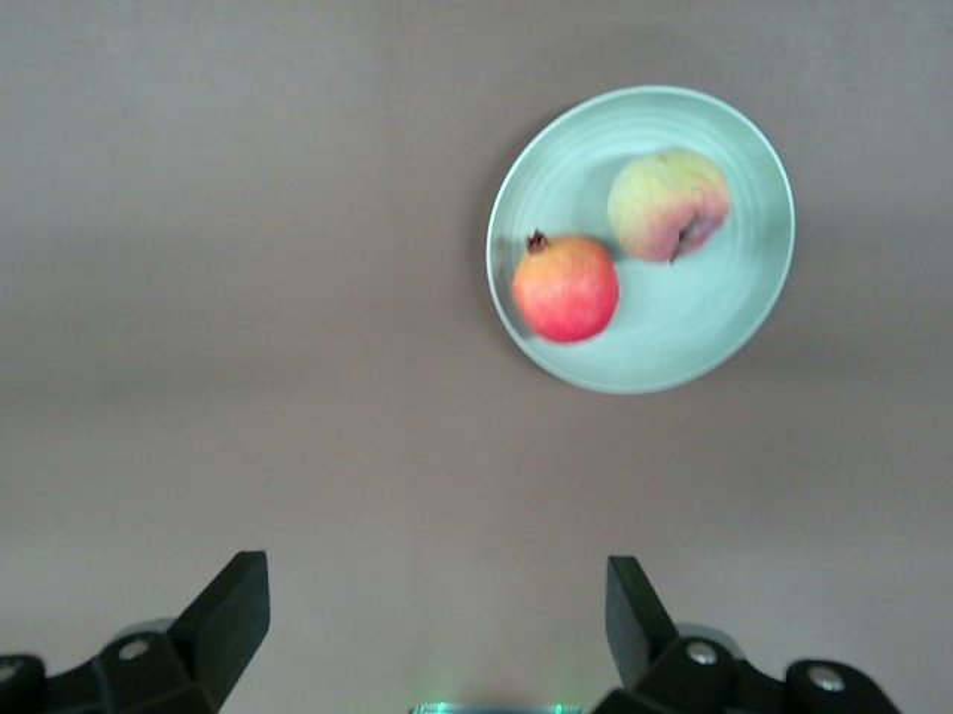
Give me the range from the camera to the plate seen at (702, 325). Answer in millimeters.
459 mm
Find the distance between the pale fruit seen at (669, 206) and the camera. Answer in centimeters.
36.8 cm
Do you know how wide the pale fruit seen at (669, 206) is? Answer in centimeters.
7.9 cm
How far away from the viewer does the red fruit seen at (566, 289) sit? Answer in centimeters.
38.3 cm
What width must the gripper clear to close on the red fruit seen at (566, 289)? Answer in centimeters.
7.5 cm
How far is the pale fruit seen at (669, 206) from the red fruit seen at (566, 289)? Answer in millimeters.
84 mm
